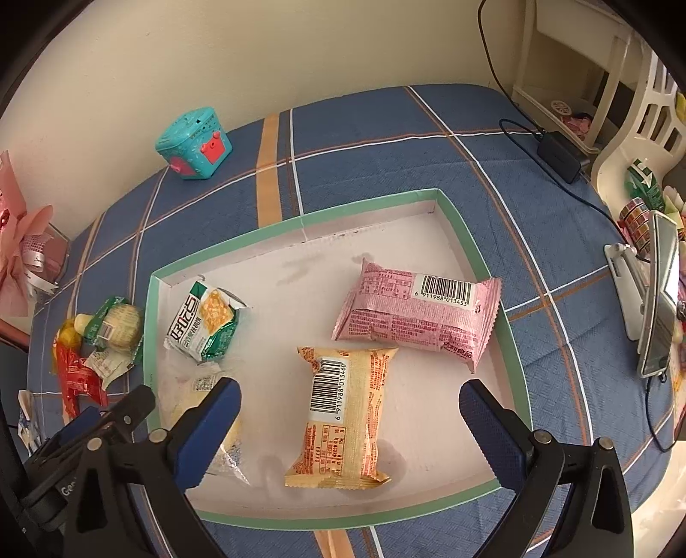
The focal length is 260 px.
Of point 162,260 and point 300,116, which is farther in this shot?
point 300,116

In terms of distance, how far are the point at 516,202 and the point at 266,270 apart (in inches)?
10.13

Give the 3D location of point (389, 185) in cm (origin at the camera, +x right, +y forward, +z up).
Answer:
(4.2, 24.1, 11.6)

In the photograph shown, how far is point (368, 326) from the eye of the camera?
0.171 m

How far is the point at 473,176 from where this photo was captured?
9.28 inches

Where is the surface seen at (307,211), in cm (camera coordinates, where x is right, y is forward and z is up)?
(-3.9, 24.3, 8.8)

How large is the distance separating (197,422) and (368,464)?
3.93 inches

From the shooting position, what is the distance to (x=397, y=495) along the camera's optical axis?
0.150m

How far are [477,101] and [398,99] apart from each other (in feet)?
0.447

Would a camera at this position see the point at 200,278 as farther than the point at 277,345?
Yes

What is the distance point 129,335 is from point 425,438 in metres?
0.284

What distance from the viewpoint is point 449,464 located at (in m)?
0.152

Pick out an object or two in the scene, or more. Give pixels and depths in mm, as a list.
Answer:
- pink pack (416,317): 157 mm
- blue plaid cloth (368,142): 270 mm
- green-and-white pack (203,322): 189 mm
- tray (299,223): 214 mm
- orange pack (343,416): 139 mm

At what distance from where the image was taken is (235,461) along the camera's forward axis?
16.9 cm

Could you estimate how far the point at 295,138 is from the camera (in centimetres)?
29.3

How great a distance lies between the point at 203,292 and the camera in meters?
0.196

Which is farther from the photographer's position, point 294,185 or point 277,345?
point 294,185

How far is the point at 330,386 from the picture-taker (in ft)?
0.482
